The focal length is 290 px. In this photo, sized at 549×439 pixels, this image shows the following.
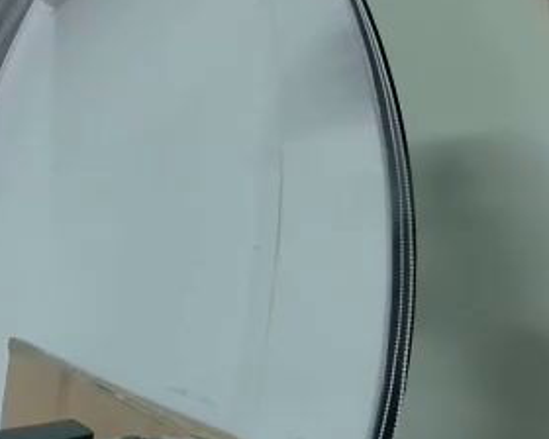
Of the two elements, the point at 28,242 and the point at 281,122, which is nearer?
the point at 281,122

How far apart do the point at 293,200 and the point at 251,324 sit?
0.398ft

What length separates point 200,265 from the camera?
321 mm

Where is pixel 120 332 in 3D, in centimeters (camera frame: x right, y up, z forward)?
(-19.7, -14.8, 33.5)

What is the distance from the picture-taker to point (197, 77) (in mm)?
448

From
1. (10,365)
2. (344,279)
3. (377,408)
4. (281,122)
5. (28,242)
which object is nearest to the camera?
(377,408)

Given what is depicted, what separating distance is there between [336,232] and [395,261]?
5.3 cm

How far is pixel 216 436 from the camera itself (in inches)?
8.78

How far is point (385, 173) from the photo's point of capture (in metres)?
0.268

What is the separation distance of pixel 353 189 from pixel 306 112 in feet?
0.330

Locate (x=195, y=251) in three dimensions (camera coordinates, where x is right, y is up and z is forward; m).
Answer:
(-0.088, -0.035, 0.332)

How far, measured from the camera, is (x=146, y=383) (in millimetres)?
289

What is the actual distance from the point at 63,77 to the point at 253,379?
1053mm

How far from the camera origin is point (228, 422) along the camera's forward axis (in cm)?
23.4

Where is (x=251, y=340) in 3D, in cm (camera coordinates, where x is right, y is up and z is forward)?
(-1.6, -10.9, 26.3)

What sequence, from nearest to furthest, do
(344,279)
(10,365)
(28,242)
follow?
(344,279) < (10,365) < (28,242)

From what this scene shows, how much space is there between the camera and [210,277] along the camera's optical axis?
1.017 feet

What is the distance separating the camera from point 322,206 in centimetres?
28.1

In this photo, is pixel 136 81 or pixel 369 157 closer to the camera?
pixel 369 157

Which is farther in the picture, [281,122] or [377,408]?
[281,122]

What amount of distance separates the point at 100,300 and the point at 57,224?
26.3 centimetres

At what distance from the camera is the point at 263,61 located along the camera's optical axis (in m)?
0.390

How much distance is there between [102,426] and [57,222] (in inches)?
17.49
